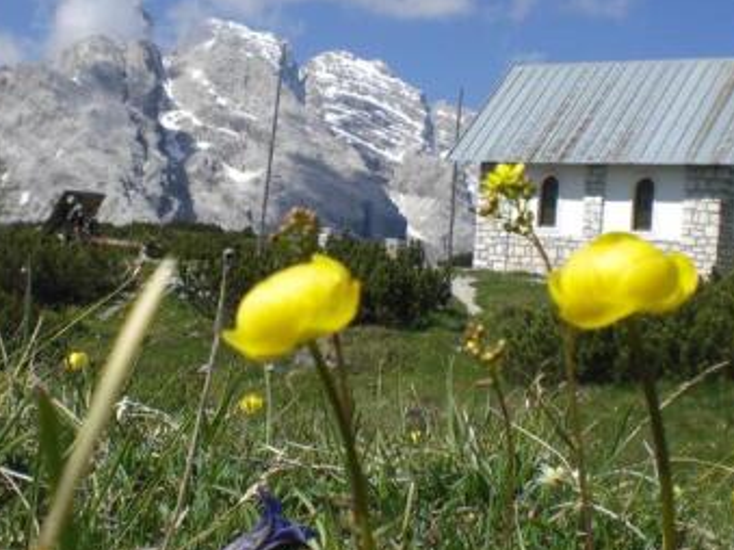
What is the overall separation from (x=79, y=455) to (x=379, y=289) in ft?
55.5

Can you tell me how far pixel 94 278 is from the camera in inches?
734

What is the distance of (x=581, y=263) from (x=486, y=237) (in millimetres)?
28348

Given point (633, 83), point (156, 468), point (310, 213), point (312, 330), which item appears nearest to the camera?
point (312, 330)

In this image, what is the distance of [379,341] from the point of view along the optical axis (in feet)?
51.9

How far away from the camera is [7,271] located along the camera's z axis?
16.5m

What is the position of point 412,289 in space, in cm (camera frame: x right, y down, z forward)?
(67, 21, 1783)

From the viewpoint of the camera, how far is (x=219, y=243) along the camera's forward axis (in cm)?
2347

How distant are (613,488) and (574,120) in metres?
27.1

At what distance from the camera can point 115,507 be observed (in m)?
2.49

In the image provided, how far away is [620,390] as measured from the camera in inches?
522

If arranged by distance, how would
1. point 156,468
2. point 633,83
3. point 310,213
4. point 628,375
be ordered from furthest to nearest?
point 633,83 > point 628,375 > point 156,468 > point 310,213

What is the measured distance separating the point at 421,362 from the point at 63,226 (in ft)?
32.4

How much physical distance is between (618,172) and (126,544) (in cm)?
2742

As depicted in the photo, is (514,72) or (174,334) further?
(514,72)

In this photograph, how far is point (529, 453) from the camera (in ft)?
10.3

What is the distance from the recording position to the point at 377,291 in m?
17.5

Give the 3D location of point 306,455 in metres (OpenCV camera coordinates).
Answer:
(-0.16, 0.46, 3.10)

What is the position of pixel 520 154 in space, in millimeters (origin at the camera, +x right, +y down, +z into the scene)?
(3729, -2923, 29460)

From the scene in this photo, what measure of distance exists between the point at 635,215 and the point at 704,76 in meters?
3.69

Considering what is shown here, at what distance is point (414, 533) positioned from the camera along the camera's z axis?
248 centimetres

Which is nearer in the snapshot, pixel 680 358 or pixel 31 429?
pixel 31 429

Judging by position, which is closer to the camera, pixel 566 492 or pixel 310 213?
pixel 310 213
